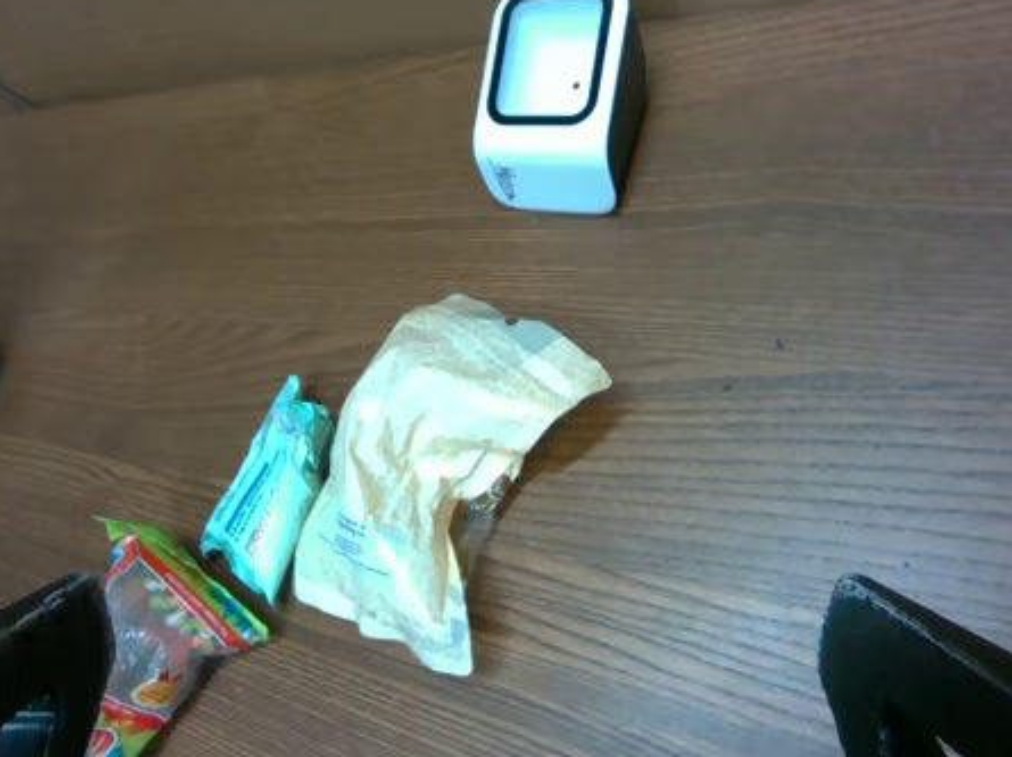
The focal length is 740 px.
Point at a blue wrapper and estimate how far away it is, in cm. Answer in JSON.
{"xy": [253, 528], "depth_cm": 44.8}
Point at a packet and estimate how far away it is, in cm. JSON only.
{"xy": [476, 373], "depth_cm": 39.9}
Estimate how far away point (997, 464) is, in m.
0.33
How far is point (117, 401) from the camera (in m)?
0.60
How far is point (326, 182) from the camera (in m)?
0.60
